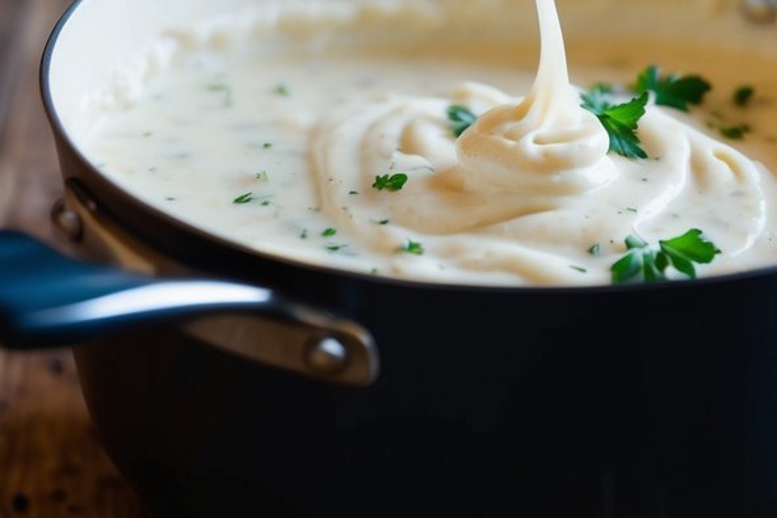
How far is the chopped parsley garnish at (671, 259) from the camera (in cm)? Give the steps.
Endpoints: (612, 264), (719, 253)
Actual size: about 2.3 cm
Apparent size = sqrt((719 - 612)^2 + (264 - 253)^2) = 108 px
Focal length: about 4580 px
Depth = focal length * actual size / apparent size = 4580 * 2.3 / 108 = 97.5 cm
